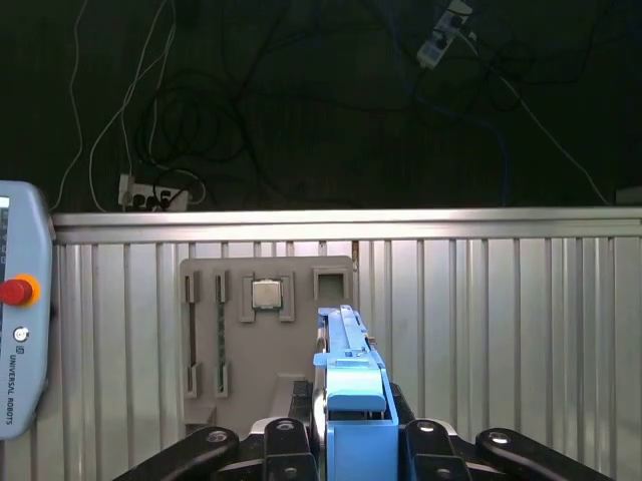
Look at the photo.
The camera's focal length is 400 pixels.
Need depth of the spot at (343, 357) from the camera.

about 149 mm

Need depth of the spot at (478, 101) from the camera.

about 1324 mm

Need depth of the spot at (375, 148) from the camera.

about 1322 mm

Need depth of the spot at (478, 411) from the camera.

about 489 mm

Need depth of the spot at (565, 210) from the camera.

about 487 mm

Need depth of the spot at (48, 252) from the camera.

about 450 mm

